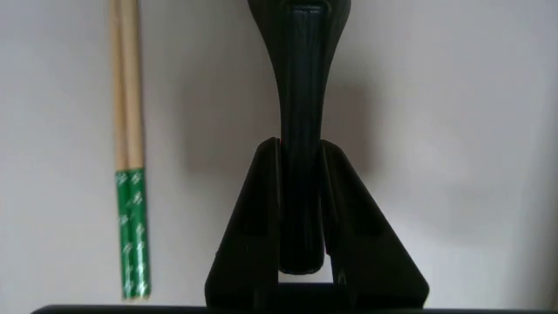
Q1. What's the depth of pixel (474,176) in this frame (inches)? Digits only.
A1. 6.2

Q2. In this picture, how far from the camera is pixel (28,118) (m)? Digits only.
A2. 0.165

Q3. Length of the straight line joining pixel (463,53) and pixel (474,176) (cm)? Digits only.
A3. 6.7

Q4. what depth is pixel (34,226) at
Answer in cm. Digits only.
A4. 17.8

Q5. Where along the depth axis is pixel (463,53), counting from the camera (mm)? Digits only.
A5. 145

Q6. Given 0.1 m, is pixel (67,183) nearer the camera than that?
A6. No

